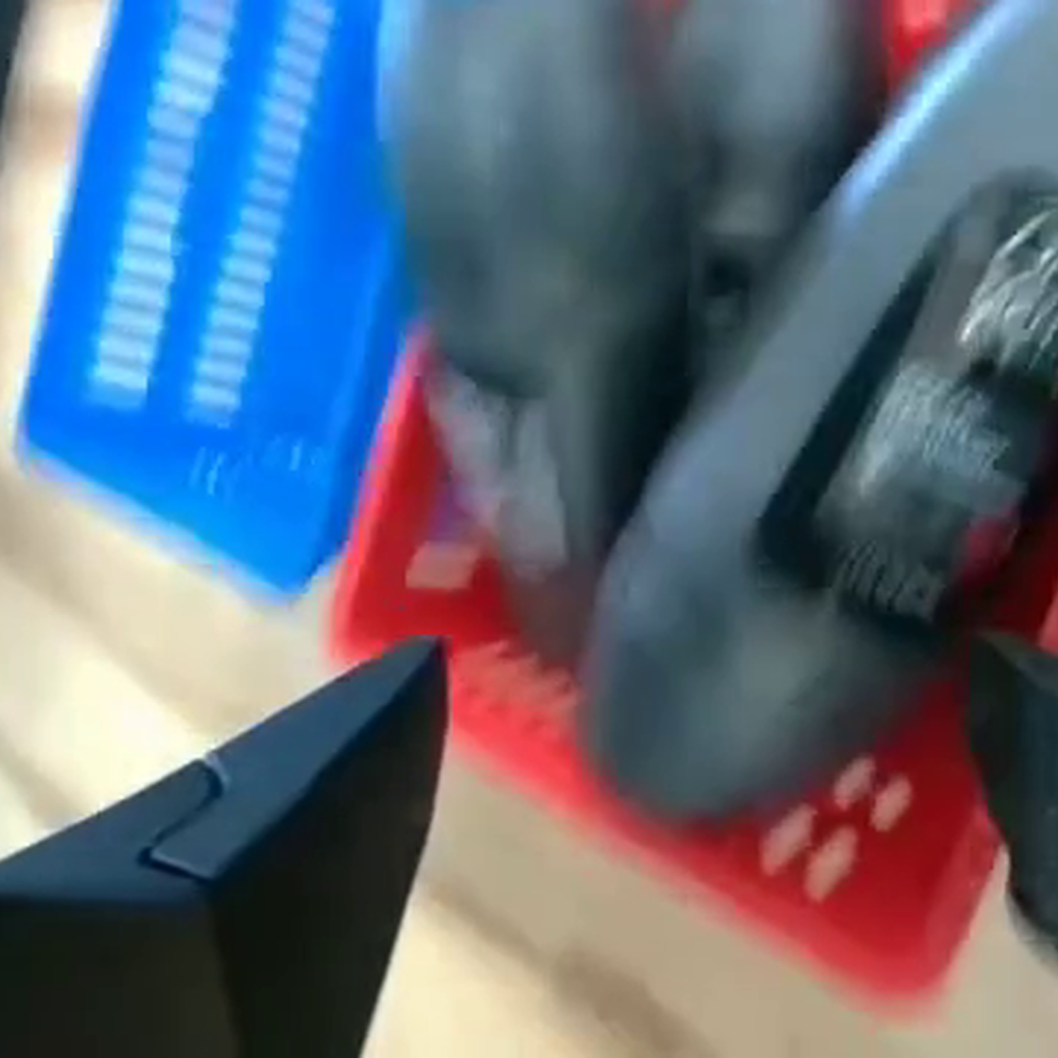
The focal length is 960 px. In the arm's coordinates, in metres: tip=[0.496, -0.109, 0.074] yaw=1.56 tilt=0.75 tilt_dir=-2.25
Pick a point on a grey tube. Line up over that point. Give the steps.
Grey tube: at (877, 445)
Going straight down, the gripper lands at: (769, 687)
Error right in the image ≈ 0.016 m
Error up in the image ≈ 0.028 m
Image right, in the arm's axes = (cos(yaw), sin(yaw)) = (cos(1.56), sin(1.56)) = (0.011, 1.000)
Image up, in the arm's axes = (-sin(yaw), cos(yaw)) = (-1.000, 0.011)
Move = error right × image right + error up × image up = 0.016 × (0.011, 1.000) + 0.028 × (-1.000, 0.011) = (-0.028, 0.016) m
New position = tip + move = (0.496, -0.109) + (-0.028, 0.016) = (0.468, -0.093) m
Length of the move = √((-0.028)² + 0.016²) = 0.032 m
Lined up before moving (within 0.02 m)? 0.032 ≥ 0.02, so no
